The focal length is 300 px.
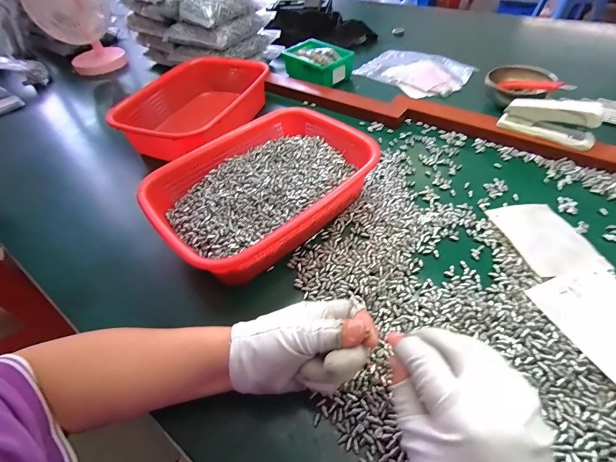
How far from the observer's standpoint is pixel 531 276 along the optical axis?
33.4 centimetres

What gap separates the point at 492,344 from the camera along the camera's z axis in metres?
0.294

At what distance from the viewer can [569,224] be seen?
0.382 metres

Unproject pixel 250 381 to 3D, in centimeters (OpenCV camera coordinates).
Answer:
(-4.4, 11.6, 23.2)

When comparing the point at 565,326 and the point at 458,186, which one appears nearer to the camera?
the point at 565,326

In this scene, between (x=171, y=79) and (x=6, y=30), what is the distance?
0.826 m

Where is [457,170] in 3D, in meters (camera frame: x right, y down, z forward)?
(0.232, -0.093, 0.469)

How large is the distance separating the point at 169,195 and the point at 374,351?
0.325 m

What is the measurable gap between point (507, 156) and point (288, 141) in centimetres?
34.9

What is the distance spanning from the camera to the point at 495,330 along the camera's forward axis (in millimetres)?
300

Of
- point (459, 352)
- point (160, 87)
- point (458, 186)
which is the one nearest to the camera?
point (459, 352)

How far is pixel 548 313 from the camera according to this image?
305 millimetres

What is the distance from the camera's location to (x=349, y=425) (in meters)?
0.260

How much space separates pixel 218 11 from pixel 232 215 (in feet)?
1.681

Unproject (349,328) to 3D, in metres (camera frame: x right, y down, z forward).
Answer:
(0.031, 0.075, 0.231)

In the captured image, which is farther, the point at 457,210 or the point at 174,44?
the point at 174,44

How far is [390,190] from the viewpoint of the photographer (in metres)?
0.449

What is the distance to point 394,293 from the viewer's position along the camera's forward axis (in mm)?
336

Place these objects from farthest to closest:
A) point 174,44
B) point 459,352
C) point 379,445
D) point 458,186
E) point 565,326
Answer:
point 174,44 > point 458,186 > point 565,326 > point 379,445 > point 459,352

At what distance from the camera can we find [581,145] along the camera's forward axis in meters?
0.442

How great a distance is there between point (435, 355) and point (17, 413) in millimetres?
300

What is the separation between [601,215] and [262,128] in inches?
18.90

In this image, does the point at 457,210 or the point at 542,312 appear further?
the point at 457,210
